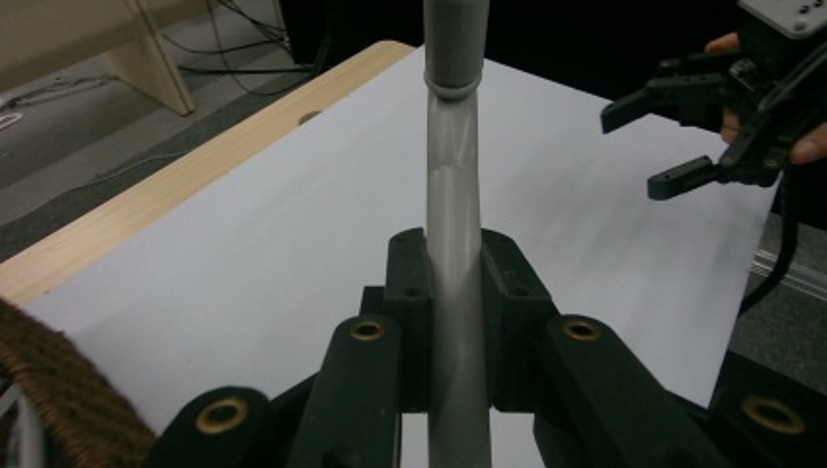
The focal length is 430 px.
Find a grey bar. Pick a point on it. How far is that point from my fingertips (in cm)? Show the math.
Where the fingertips would meet: at (449, 262), depth ≈ 11.4 cm
Grey bar: at (453, 225), depth ≈ 10.1 cm
Forward = object depth − fingertip depth = 10.1 − 11.4 = -1.3 cm
Right of the fingertips ≈ 0.0 cm
Down from the fingertips ≈ -1.0 cm
Straight-line distance = √(forward² + right² + down²) = √((-1.3)² + 0.0² + (-1.0)²) = 1.6 cm
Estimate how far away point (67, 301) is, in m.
0.37
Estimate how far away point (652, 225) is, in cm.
41.9
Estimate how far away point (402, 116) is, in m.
0.54
